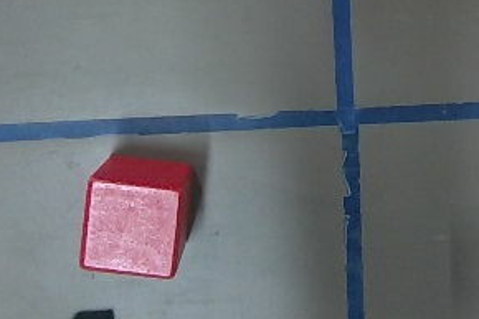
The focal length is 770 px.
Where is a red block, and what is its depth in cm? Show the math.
Pixel: (139, 200)
Endpoints: (131, 273), (144, 159)
Size in pixels = sqrt((144 - 131)^2 + (273 - 159)^2) = 115 px
True size: about 6.1 cm
Depth = focal length * true size / size in pixels = 770 * 6.1 / 115 = 40.8 cm
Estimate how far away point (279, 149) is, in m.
0.436
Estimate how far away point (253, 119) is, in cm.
43.5
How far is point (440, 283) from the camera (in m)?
0.446
